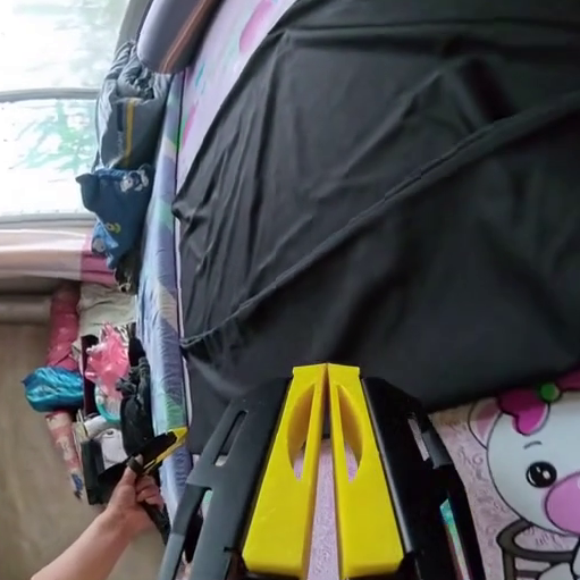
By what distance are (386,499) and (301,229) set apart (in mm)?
240

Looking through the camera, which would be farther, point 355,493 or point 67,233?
point 67,233

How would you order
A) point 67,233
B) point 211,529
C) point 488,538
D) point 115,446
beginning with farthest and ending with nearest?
point 67,233
point 115,446
point 488,538
point 211,529

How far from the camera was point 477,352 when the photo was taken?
0.125 meters

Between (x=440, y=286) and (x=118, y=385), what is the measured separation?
1.151 metres

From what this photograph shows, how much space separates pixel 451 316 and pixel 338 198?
131 millimetres

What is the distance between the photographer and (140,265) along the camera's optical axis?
126.9cm

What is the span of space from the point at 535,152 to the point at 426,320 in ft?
0.317

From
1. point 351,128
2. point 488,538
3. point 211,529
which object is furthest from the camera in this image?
point 351,128

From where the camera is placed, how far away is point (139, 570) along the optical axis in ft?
5.734

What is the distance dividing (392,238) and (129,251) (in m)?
1.301

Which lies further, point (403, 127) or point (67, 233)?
point (67, 233)

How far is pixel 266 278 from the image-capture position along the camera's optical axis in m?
0.326

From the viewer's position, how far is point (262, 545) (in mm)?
51

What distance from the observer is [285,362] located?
26.8 centimetres

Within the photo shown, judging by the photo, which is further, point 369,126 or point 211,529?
point 369,126

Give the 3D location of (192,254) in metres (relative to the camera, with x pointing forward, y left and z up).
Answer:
(0.633, 0.194, 0.075)

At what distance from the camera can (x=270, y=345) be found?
29.3cm

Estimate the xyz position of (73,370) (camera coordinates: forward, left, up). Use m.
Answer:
(2.073, 1.657, -0.510)

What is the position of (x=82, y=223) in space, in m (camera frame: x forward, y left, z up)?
(2.253, 1.614, 0.601)

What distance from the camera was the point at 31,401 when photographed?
183.9 centimetres

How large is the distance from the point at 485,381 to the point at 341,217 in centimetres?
15.3

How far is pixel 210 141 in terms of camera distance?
584mm
